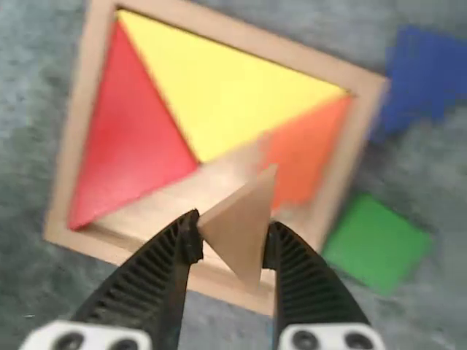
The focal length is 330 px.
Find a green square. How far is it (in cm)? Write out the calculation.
Position in the image: (376, 244)
Opposite edges: (338, 221), (412, 270)
Apparent size = sqrt((412 - 338)**2 + (270 - 221)**2) = 89 px
True size ~ 4.5 cm
Depth = focal length * true size / apparent size = 330 * 4.5 / 89 = 16.7 cm
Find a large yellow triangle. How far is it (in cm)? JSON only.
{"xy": [218, 94], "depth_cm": 14.4}
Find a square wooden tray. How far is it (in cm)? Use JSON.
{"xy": [365, 102], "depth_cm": 14.0}
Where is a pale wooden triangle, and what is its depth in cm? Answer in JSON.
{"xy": [245, 211], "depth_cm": 11.1}
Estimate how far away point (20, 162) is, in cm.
17.1
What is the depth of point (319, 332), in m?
0.074
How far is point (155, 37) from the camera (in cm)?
14.2
